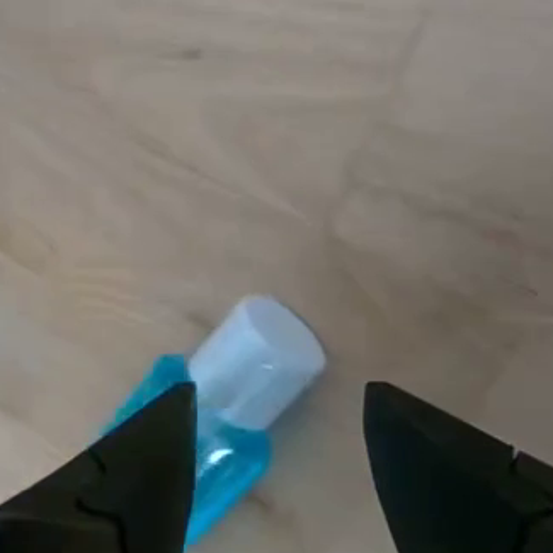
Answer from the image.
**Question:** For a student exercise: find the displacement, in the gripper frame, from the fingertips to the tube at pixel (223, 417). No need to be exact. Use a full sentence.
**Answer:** The move that takes the tool tip to the tube at pixel (223, 417), in its own frame, is 1 centimeter left, 1 centimeter down and 1 centimeter forward.

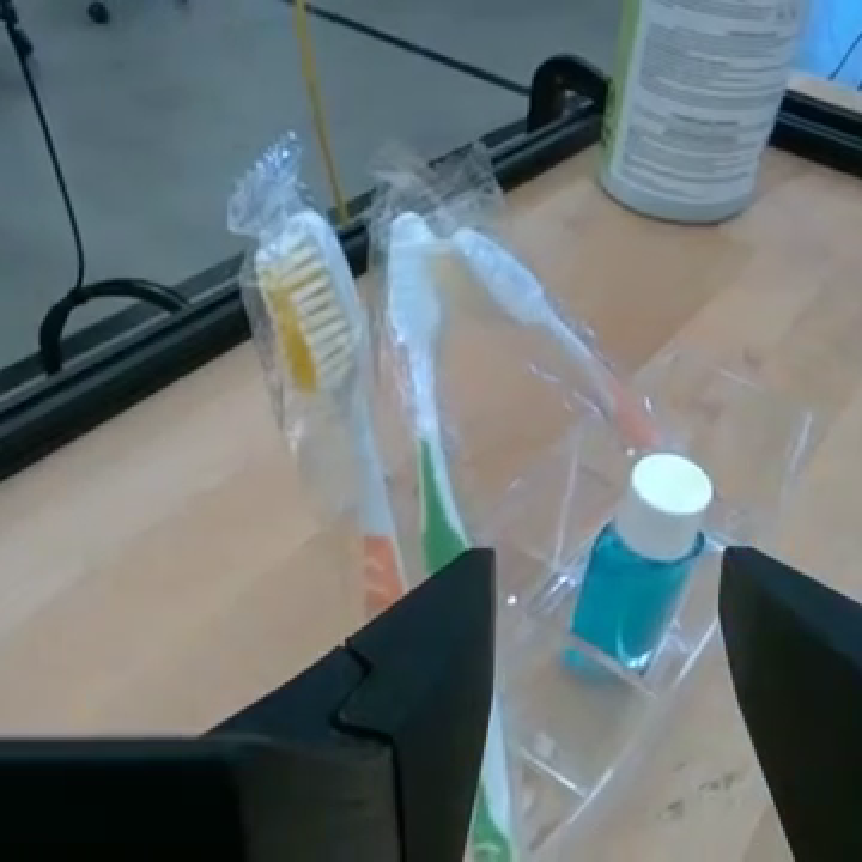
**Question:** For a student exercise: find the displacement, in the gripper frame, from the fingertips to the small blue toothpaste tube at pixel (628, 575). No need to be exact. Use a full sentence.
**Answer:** The move that takes the tool tip to the small blue toothpaste tube at pixel (628, 575), in its own frame, is 2 centimeters right, 6 centimeters down and 10 centimeters forward.

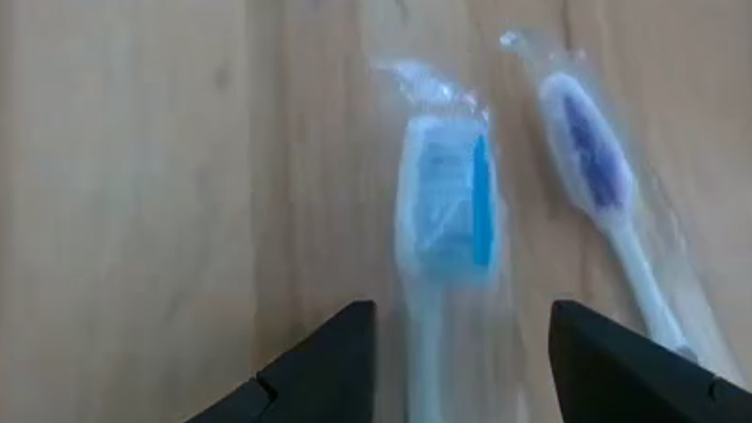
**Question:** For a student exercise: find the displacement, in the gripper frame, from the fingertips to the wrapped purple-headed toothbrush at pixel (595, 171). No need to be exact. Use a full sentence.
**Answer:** The move that takes the tool tip to the wrapped purple-headed toothbrush at pixel (595, 171), in its own frame, is 3 centimeters right, 2 centimeters up and 3 centimeters forward.

